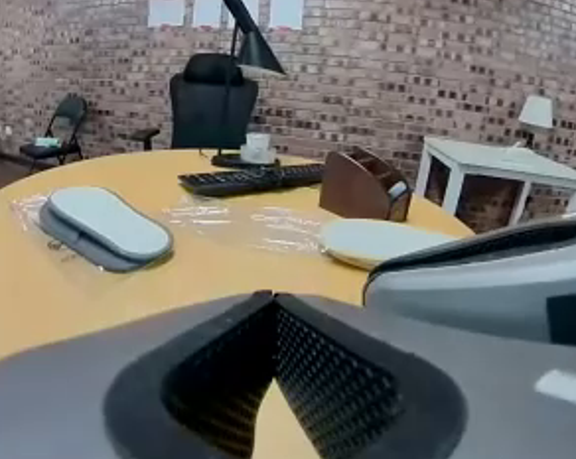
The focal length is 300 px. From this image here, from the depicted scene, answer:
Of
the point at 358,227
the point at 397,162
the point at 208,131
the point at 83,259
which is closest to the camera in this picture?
the point at 83,259

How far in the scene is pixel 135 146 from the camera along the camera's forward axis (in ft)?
6.956

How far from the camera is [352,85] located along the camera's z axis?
1689 mm

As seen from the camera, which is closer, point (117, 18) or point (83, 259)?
point (83, 259)

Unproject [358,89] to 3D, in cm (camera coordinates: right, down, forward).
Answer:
(45.6, -86.1, 169.4)

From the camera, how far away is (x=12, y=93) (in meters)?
2.096

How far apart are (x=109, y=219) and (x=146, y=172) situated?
13.44 inches

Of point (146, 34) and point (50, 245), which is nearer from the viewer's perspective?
point (50, 245)

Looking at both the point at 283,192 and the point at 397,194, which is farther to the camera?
the point at 283,192

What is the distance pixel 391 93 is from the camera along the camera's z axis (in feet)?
5.489

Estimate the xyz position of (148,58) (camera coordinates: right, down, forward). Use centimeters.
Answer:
(-103.0, -121.9, 178.0)

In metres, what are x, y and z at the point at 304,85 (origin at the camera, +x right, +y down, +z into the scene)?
(0.117, -0.909, 1.730)

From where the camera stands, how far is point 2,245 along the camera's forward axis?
1.113ft

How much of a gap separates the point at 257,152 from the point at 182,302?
590 millimetres

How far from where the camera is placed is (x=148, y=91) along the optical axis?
189.9cm

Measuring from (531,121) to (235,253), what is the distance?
203.5cm

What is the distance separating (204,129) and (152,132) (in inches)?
12.92

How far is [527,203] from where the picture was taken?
1791 mm

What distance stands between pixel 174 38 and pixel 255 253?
78.34 inches

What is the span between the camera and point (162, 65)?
1795 mm

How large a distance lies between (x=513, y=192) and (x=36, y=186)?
2.487m

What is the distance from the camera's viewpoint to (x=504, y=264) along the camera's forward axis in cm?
8.6

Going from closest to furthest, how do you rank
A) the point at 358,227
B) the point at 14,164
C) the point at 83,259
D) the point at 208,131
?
the point at 83,259, the point at 358,227, the point at 208,131, the point at 14,164
